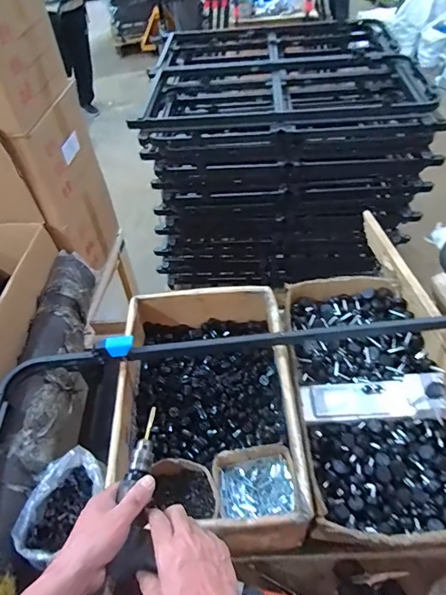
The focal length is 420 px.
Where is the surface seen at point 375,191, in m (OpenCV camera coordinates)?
(0.612, -0.425, 1.671)

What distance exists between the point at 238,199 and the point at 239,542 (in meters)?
1.255

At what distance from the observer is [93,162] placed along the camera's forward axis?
1.279 meters

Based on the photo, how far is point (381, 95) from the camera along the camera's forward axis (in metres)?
1.790

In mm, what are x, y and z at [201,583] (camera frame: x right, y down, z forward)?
(-24, 320, 465)

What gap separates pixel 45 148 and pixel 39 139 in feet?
0.091

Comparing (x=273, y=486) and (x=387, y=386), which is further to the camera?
(x=387, y=386)

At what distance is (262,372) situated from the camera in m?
0.995

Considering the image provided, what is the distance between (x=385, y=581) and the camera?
77.5 centimetres

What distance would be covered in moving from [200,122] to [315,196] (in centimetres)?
52.3

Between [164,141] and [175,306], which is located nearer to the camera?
[175,306]

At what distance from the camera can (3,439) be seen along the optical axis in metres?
0.769

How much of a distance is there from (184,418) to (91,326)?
1.479 ft

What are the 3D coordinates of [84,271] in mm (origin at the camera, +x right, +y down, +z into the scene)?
(-376, -70, 1126)

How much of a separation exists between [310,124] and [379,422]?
1.051 metres

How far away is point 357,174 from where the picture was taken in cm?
159.1

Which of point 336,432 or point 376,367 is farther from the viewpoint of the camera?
point 376,367

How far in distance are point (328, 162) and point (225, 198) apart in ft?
1.373

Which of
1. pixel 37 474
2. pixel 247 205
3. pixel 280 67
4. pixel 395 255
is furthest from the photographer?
pixel 280 67

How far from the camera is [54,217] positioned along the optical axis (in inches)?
43.96

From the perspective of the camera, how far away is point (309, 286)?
1.082m

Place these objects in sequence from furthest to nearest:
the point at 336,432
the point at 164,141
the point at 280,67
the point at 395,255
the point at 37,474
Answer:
the point at 280,67 > the point at 164,141 > the point at 395,255 > the point at 336,432 > the point at 37,474

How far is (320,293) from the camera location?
3.556 ft
